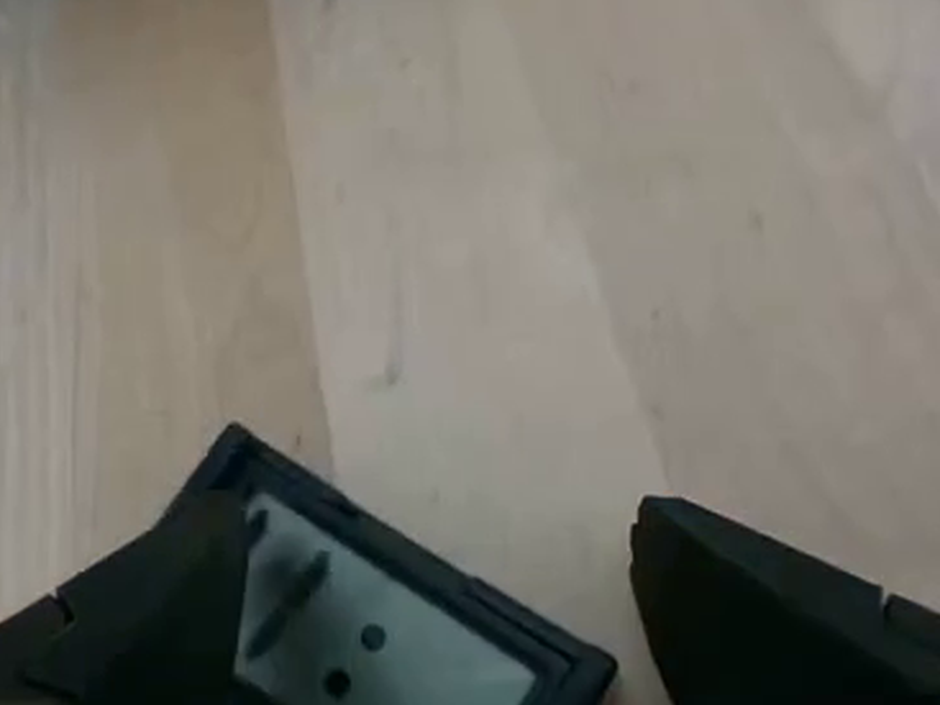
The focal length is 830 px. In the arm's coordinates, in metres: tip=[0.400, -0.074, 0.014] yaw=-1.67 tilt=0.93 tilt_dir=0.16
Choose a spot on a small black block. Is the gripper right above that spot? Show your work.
Small black block: pixel (390, 670)
Going straight down, the gripper lands at: (447, 538)
Gap right in the image ≈ -0.008 m
Gap up in the image ≈ -0.018 m
Image right, in the arm's axes = (cos(yaw), sin(yaw)) = (cos(-1.67), sin(-1.67)) = (-0.099, -0.995)
Image up, in the arm's axes = (-sin(yaw), cos(yaw)) = (0.995, -0.099)
Move = gap right × image right + gap up × image up = -0.008 × (-0.099, -0.995) + (-0.018) × (0.995, -0.099) = (-0.017, 0.010) m
New position = tip + move = (0.400, -0.074) + (-0.017, 0.010) = (0.383, -0.064) m
Distance to move = √((-0.017)² + 0.010²) = 0.01972 m
Lined up (within 0.02 m)? 0.01972 < 0.02, so yes
